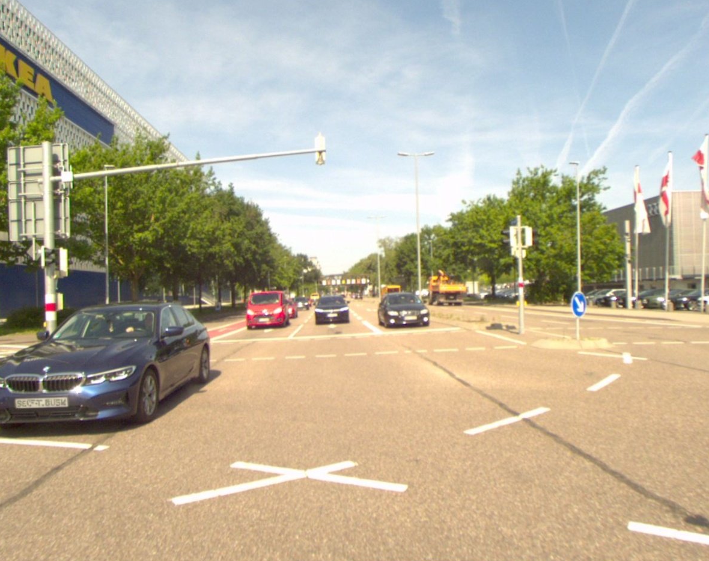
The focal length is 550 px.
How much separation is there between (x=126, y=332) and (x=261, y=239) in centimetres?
5998

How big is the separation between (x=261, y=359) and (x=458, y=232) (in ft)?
163

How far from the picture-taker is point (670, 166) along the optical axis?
30515 mm

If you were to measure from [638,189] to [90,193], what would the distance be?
33189 mm

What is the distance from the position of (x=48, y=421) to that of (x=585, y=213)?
1895 inches

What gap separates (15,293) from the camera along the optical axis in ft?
157

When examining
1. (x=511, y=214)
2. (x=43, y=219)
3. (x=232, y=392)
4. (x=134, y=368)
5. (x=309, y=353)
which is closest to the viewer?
(x=134, y=368)

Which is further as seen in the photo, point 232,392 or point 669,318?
point 669,318

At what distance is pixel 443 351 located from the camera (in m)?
14.0

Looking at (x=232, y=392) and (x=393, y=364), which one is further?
(x=393, y=364)

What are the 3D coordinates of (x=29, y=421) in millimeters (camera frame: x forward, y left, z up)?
(5621, 3425, -1479)

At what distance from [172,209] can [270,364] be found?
2490cm

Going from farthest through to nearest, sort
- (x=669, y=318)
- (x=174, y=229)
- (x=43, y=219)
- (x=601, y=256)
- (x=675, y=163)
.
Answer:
(x=601, y=256)
(x=174, y=229)
(x=675, y=163)
(x=669, y=318)
(x=43, y=219)

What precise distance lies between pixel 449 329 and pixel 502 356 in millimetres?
8512

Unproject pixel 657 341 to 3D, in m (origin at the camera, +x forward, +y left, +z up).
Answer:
(15.13, -8.20, -1.66)

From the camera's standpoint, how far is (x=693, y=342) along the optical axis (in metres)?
14.8

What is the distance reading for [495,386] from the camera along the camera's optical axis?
891cm

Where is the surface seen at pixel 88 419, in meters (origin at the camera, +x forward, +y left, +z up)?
(5.70, 2.84, -1.48)

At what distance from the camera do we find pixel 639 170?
3382 centimetres

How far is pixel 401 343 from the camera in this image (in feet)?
54.6

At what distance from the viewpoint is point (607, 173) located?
47.6 metres

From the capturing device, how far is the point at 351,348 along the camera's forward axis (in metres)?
15.9
